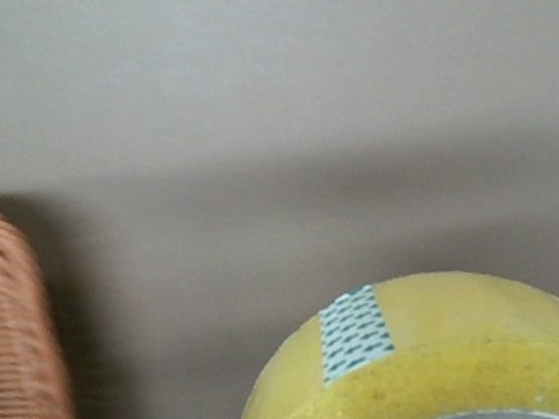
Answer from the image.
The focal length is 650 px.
- Is the gap between the camera and pixel (337, 153) smaller than 0.2 m?
- no
- Tell me how far it is between pixel (42, 96) and pixel (154, 222).
- around 0.081 m
- How far from the camera would you say pixel (174, 175) is?
- around 0.335 m
- Need the closer of pixel (270, 162) and pixel (19, 268) to the camera.
- pixel (19, 268)
- Looking at this photo, what's the depth of pixel (154, 222)?
- around 0.340 m
- Distance, pixel (19, 268) to pixel (337, 153)?
- around 0.158 m
